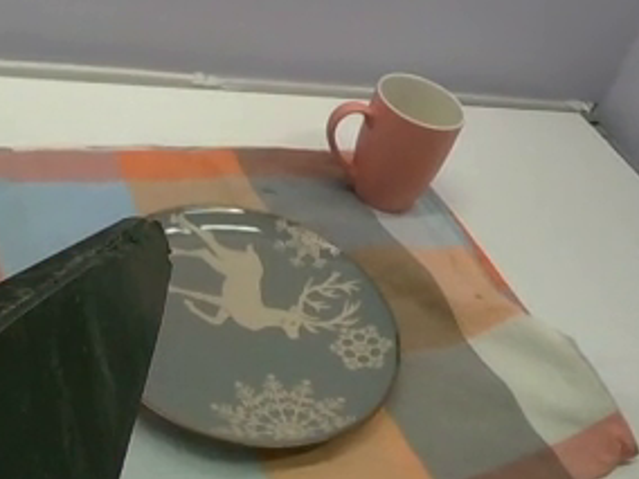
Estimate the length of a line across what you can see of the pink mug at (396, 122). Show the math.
Real span: about 11.6 cm
Edges: (355, 191), (423, 79)
Span in pixels = sqrt((423 - 355)^2 + (191 - 79)^2) = 131 px
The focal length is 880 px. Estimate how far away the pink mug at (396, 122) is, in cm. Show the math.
Depth = focal length * real span / span in pixels = 880 * 11.6 / 131 = 77.9 cm
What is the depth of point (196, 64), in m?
0.853
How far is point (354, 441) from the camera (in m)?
0.557
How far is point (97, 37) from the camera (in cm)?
78.6
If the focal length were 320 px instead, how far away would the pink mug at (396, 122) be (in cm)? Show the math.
Depth = focal length * real span / span in pixels = 320 * 11.6 / 131 = 28.3 cm
